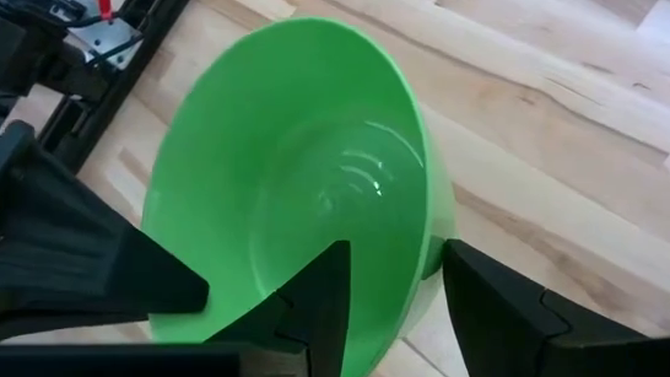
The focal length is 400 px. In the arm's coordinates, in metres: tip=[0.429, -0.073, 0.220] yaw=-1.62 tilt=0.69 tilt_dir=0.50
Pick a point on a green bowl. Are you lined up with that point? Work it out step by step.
Green bowl: pixel (298, 166)
Where the gripper would land if it went straight down: (495, 275)
Error right in the image ≈ -0.059 m
Error up in the image ≈ 0.043 m
Image right, in the arm's axes = (cos(yaw), sin(yaw)) = (cos(-1.62), sin(-1.62)) = (-0.049, -0.999)
Image up, in the arm's axes = (-sin(yaw), cos(yaw)) = (0.999, -0.049)
Move = error right × image right + error up × image up = -0.059 × (-0.049, -0.999) + 0.043 × (0.999, -0.049) = (0.046, 0.057) m
Target = tip + move = (0.429, -0.073) + (0.046, 0.057) = (0.475, -0.016) m
Length of the move = √(0.046² + 0.057²) = 0.073 m
Lined up (within 0.02 m)? 0.073 ≥ 0.02, so no
